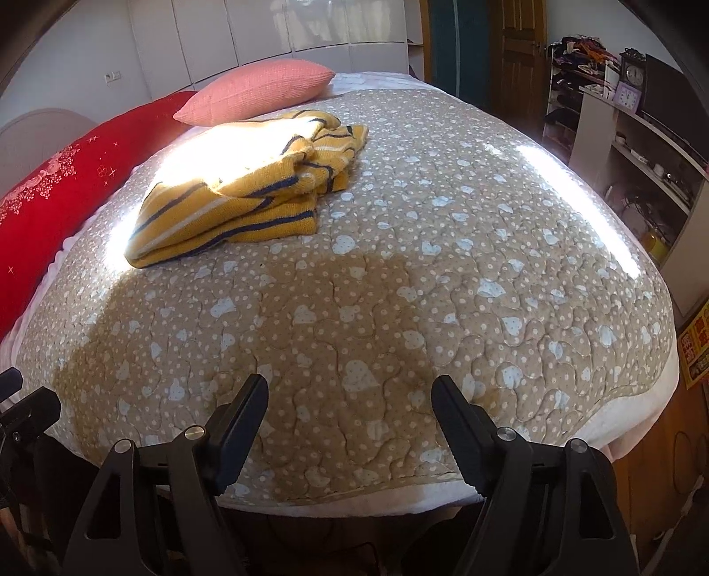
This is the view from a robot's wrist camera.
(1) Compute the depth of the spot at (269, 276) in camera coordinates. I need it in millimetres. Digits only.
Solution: 178
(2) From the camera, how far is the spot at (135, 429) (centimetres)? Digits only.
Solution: 12.6
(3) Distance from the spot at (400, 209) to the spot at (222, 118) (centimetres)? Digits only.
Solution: 62.8
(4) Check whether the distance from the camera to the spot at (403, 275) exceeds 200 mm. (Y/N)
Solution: N
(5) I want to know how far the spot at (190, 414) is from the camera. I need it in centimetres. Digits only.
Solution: 13.1
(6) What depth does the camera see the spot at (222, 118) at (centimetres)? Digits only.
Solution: 52.0
